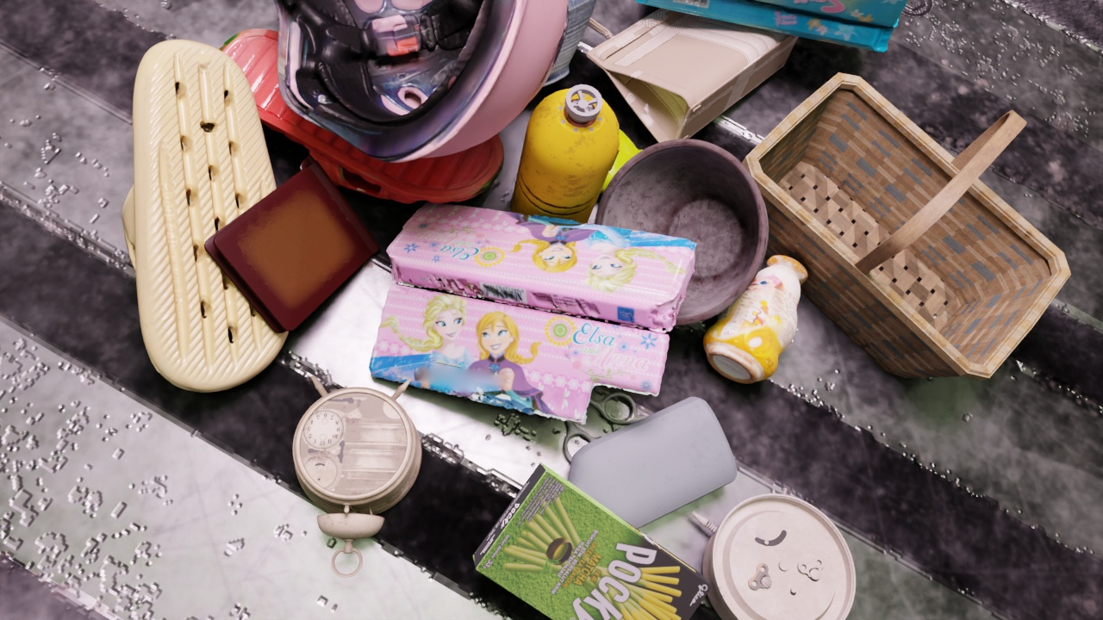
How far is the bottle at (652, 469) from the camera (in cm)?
59.4
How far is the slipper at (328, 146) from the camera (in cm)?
65.8
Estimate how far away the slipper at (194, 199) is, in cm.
59.9
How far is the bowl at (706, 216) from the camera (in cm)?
64.4
